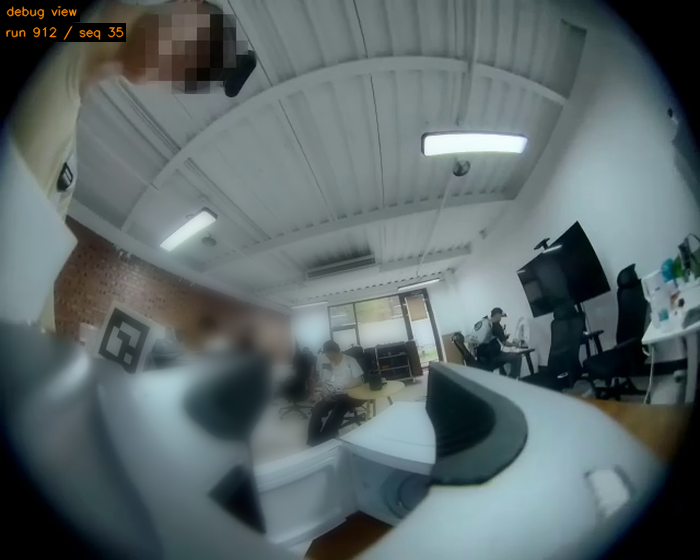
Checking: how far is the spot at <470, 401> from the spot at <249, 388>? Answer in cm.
8.8 centimeters

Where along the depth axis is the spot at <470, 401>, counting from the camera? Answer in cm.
4.1 centimeters

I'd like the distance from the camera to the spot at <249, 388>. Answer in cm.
5.6 centimeters

